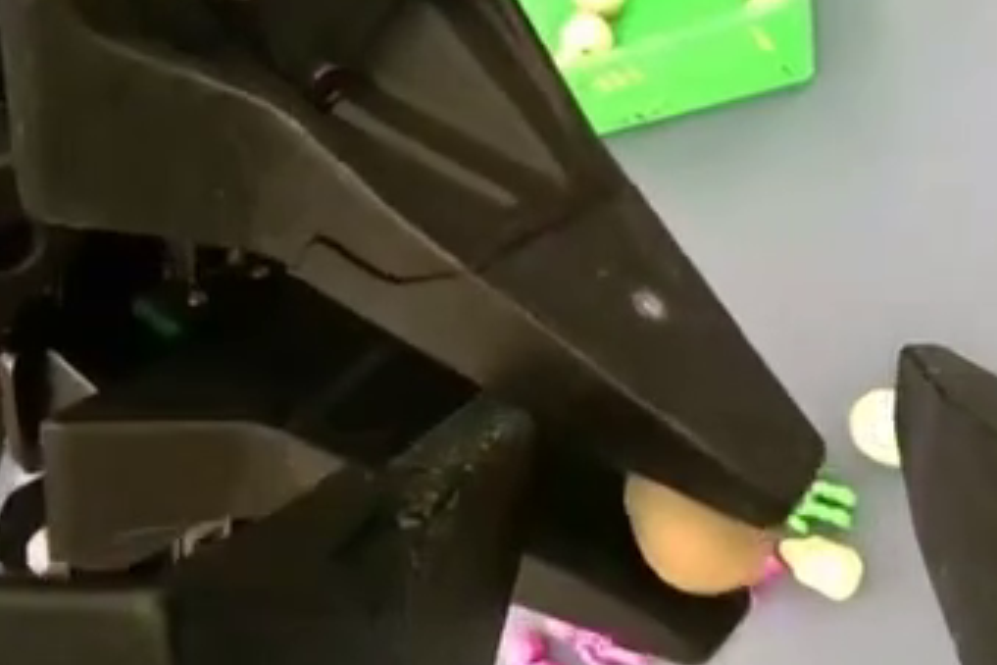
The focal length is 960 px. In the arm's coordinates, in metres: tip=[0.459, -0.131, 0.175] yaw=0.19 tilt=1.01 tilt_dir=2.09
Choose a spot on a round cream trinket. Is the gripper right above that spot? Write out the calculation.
Round cream trinket: at (686, 539)
Going straight down, the gripper lands at: (696, 396)
Offset right in the image ≈ 0.003 m
Offset up in the image ≈ -0.020 m
Image right, in the arm's axes = (cos(yaw), sin(yaw)) = (cos(0.19), sin(0.19)) = (0.982, 0.189)
Image up, in the arm's axes = (-sin(yaw), cos(yaw)) = (-0.189, 0.982)
Move = offset right × image right + offset up × image up = 0.003 × (0.982, 0.189) + (-0.020) × (-0.189, 0.982) = (0.007, -0.019) m
Target = tip + move = (0.459, -0.131) + (0.007, -0.019) = (0.466, -0.150) m
Distance to move = √(0.007² + (-0.019)²) = 0.02025 m
Lined up (within 0.02 m)? 0.02025 ≥ 0.02, so no
